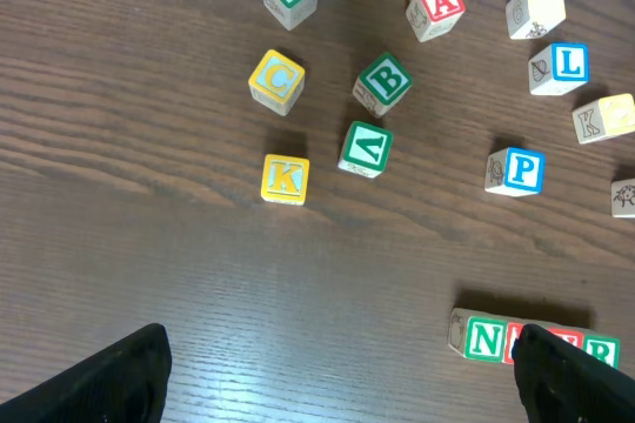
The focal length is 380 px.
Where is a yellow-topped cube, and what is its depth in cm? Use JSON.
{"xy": [285, 169], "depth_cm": 26.0}
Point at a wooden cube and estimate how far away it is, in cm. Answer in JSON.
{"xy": [560, 65], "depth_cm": 28.9}
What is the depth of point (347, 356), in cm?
28.8
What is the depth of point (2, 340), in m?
0.261
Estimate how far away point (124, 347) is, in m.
0.079
